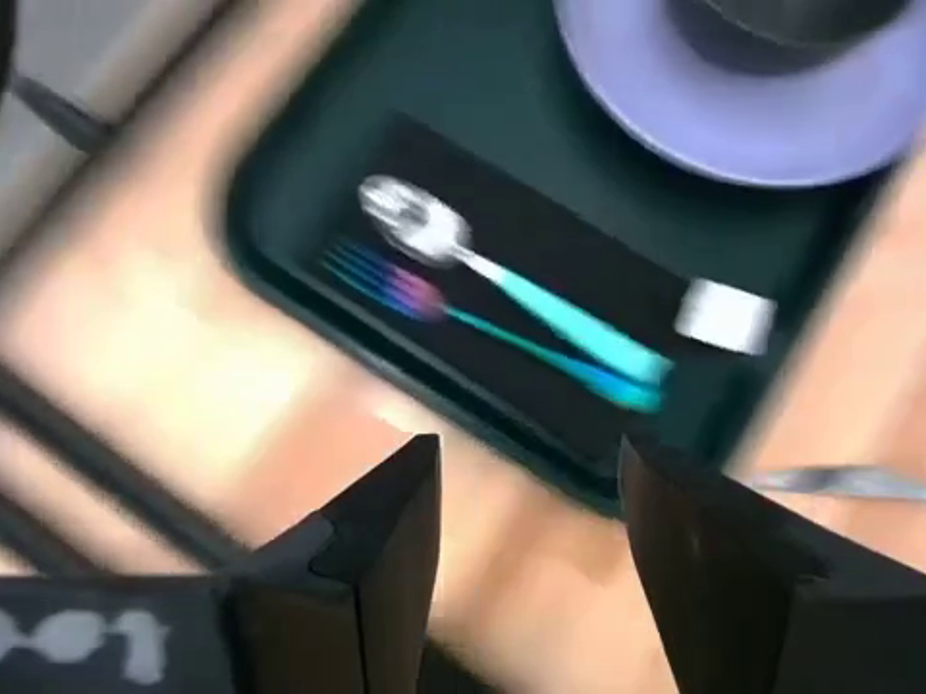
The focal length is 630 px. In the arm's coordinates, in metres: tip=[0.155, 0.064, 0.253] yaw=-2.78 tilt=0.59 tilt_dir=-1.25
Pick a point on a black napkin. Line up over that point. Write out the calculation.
Black napkin: at (494, 230)
Going straight down, the gripper lands at: (484, 491)
Gap right in the picture ≈ 0.007 m
Gap up in the picture ≈ 0.160 m
Picture right, in the arm's axes = (cos(yaw), sin(yaw)) = (cos(-2.78), sin(-2.78)) = (-0.935, -0.354)
Picture up, in the arm's axes = (-sin(yaw), cos(yaw)) = (0.354, -0.935)
Move = gap right × picture right + gap up × picture up = 0.007 × (-0.935, -0.354) + 0.160 × (0.354, -0.935) = (0.050, -0.152) m
New position = tip + move = (0.155, 0.064) + (0.050, -0.152) = (0.205, -0.088) m
Length of the move = √(0.050² + (-0.152)²) = 0.160 m
Already lined up (within 0.02 m)? 0.160 ≥ 0.02, so no
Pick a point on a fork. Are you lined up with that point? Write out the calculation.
Fork: at (435, 305)
Going straight down, the gripper lands at: (484, 491)
Gap right in the picture ≈ -0.029 m
Gap up in the picture ≈ 0.112 m
Picture right, in the arm's axes = (cos(yaw), sin(yaw)) = (cos(-2.78), sin(-2.78)) = (-0.935, -0.354)
Picture up, in the arm's axes = (-sin(yaw), cos(yaw)) = (0.354, -0.935)
Move = gap right × picture right + gap up × picture up = -0.029 × (-0.935, -0.354) + 0.112 × (0.354, -0.935) = (0.067, -0.094) m
New position = tip + move = (0.155, 0.064) + (0.067, -0.094) = (0.222, -0.030) m
Length of the move = √(0.067² + (-0.094)²) = 0.115 m
Lined up (within 0.02 m)? 0.115 ≥ 0.02, so no
